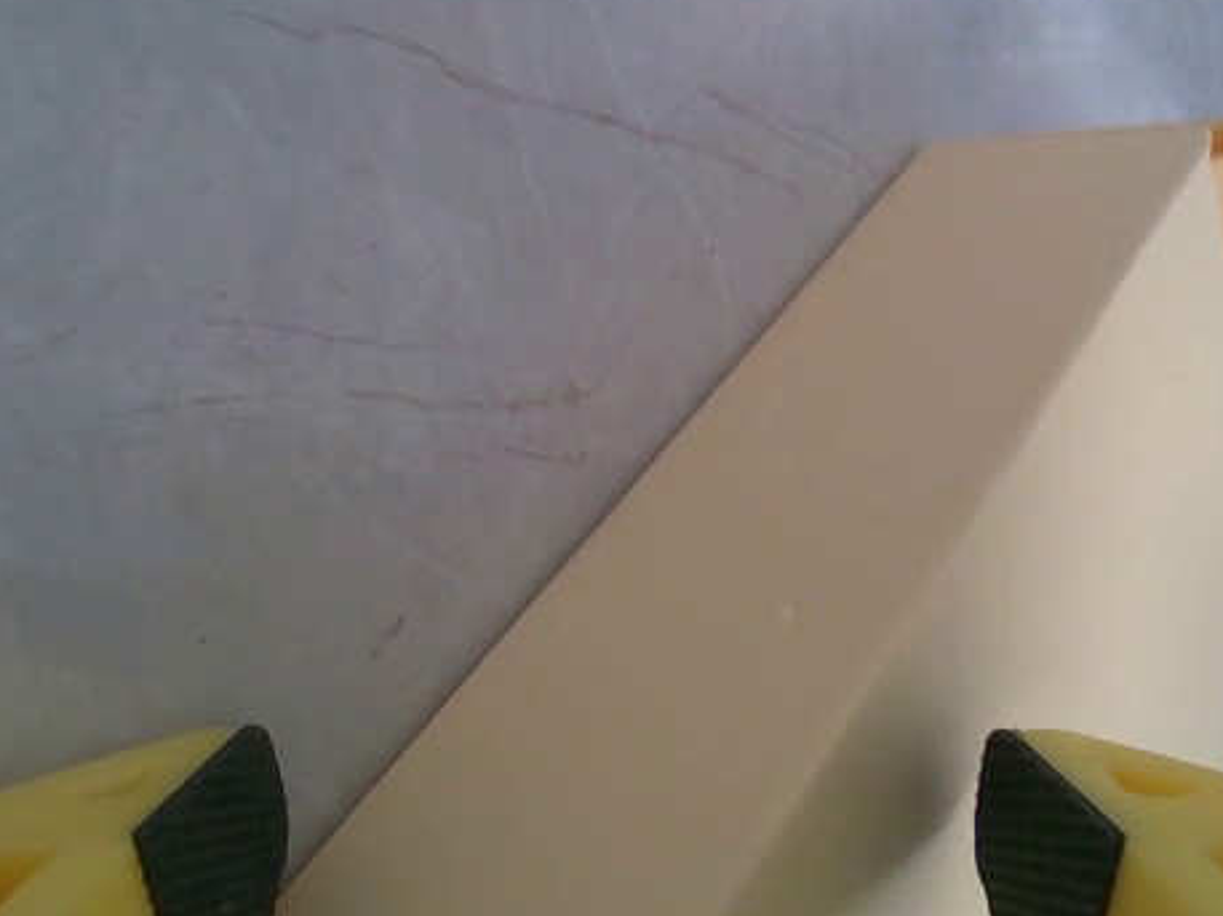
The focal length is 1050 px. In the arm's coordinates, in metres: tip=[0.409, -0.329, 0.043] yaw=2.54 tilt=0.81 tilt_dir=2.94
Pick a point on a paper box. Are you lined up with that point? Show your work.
Paper box: at (903, 631)
Where the gripper would land, going straight down: (626, 787)
Error right in the image ~ 0.017 m
Error up in the image ~ 0.014 m
Image right, in the arm's axes = (cos(yaw), sin(yaw)) = (cos(2.54), sin(2.54)) = (-0.824, 0.566)
Image up, in the arm's axes = (-sin(yaw), cos(yaw)) = (-0.566, -0.824)
Move = error right * image right + error up * image up = 0.017 * (-0.824, 0.566) + 0.014 * (-0.566, -0.824) = (-0.022, -0.002) m
Goal = tip + move = (0.409, -0.329) + (-0.022, -0.002) = (0.387, -0.331) m
Length of the move = sqrt((-0.022)**2 + (-0.002)**2) = 0.022 m
Lined up (within 0.02 m)? 0.022 >= 0.02, so no
